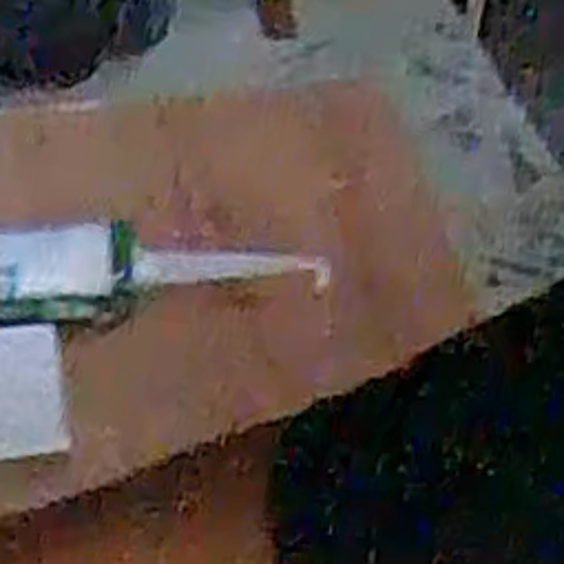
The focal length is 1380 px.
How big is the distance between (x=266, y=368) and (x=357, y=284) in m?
0.066

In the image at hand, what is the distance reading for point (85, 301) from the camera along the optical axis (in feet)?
2.288

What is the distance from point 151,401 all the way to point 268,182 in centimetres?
28.1

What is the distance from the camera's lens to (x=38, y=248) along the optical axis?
2.261 feet

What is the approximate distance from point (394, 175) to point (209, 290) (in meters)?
0.301

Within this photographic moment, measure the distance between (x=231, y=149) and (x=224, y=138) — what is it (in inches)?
0.51

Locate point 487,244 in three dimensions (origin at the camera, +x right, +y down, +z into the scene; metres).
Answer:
(0.112, -0.021, 0.770)

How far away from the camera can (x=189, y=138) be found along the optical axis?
0.911 m

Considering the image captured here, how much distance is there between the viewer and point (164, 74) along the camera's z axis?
88.5 cm

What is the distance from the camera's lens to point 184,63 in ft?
2.908

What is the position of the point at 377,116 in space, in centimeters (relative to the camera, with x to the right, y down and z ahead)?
(6.3, -11.0, 92.9)

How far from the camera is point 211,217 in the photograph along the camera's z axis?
990 mm

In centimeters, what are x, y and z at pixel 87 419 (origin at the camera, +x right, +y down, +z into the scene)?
(-10.2, 7.2, 71.7)

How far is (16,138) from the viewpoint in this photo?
89.6cm

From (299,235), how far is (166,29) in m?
0.197

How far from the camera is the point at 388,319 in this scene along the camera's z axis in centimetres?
74.3

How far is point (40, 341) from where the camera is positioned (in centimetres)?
68.9
